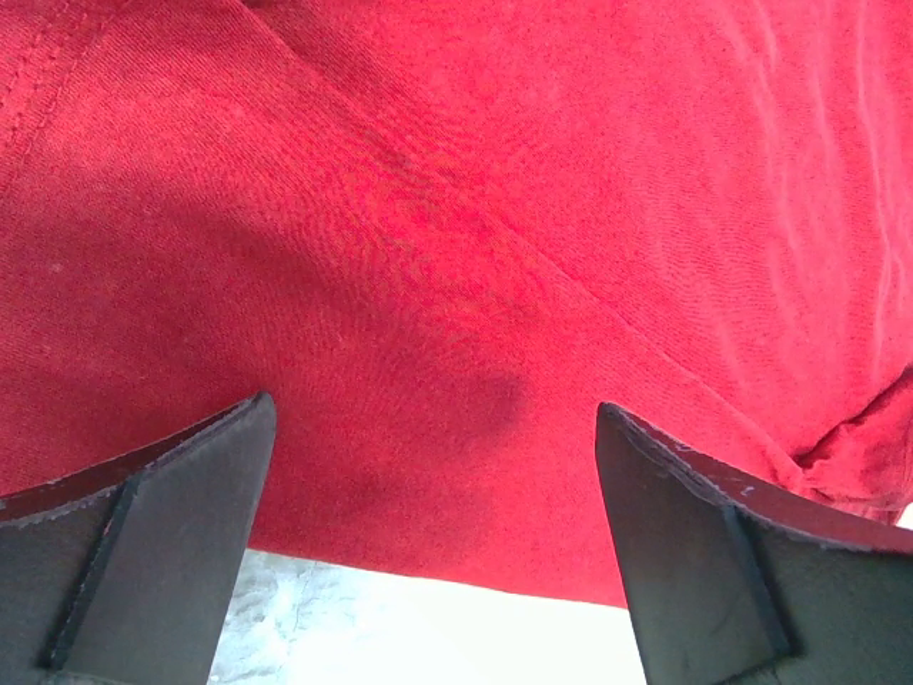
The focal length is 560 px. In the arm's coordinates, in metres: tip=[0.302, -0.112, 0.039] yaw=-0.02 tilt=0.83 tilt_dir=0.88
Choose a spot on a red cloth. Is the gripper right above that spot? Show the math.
Red cloth: at (471, 243)
Where the gripper would land: (385, 383)
Offset right in the picture ≈ 0.030 m
Offset up in the picture ≈ 0.042 m
Picture right, in the arm's axes = (cos(yaw), sin(yaw)) = (cos(-0.02), sin(-0.02)) = (1.000, -0.020)
Picture up, in the arm's axes = (-sin(yaw), cos(yaw)) = (0.020, 1.000)
Move = offset right × picture right + offset up × picture up = 0.030 × (1.000, -0.020) + 0.042 × (0.020, 1.000) = (0.031, 0.041) m
New position = tip + move = (0.302, -0.112) + (0.031, 0.041) = (0.333, -0.071) m
Length of the move = √(0.031² + 0.041²) = 0.051 m
Lined up (within 0.02 m)? 0.051 ≥ 0.02, so no
